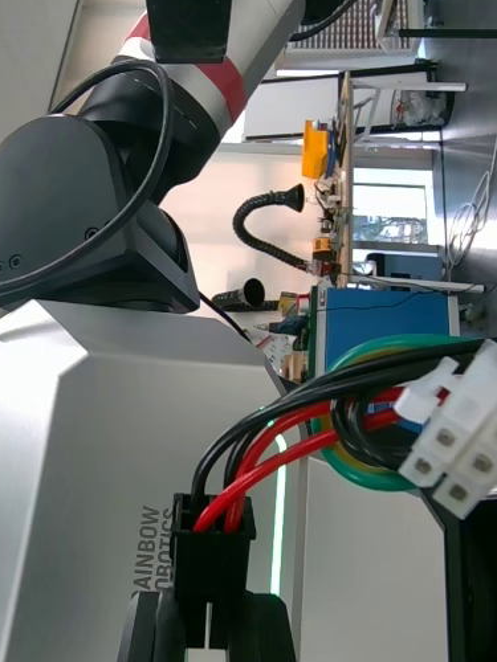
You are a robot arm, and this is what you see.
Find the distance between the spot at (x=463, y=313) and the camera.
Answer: ~282.8 centimetres
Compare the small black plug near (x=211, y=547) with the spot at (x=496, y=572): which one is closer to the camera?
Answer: The small black plug near (x=211, y=547)
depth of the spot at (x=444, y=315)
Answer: ~271.3 centimetres
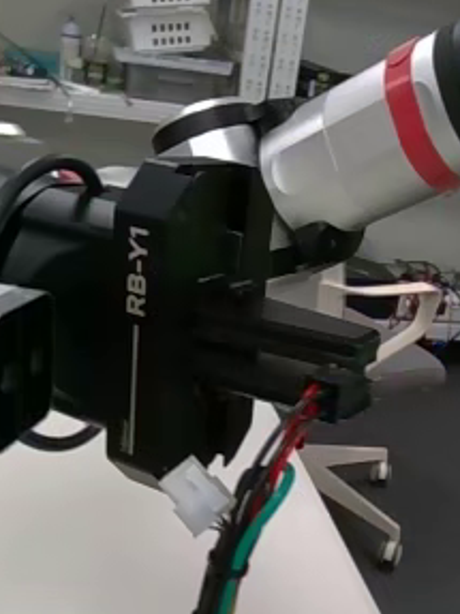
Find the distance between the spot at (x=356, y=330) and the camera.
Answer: ~27.2 centimetres
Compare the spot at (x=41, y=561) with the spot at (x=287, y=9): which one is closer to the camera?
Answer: The spot at (x=41, y=561)
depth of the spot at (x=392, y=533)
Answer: ~218.3 centimetres
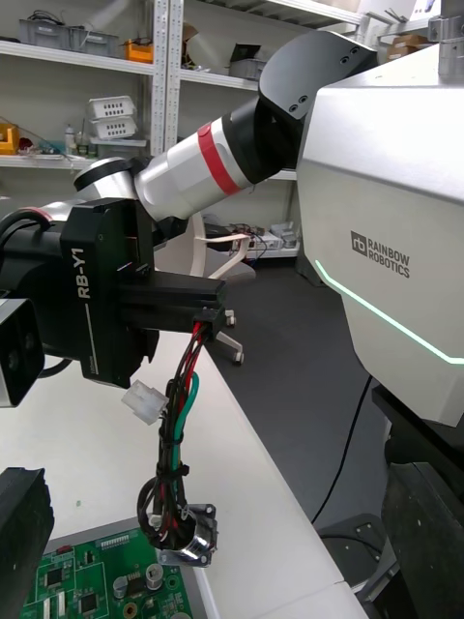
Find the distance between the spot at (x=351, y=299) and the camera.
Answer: ~32.8 centimetres
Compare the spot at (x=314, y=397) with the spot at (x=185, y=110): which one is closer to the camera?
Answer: The spot at (x=314, y=397)
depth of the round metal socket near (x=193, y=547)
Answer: ~20.2 centimetres
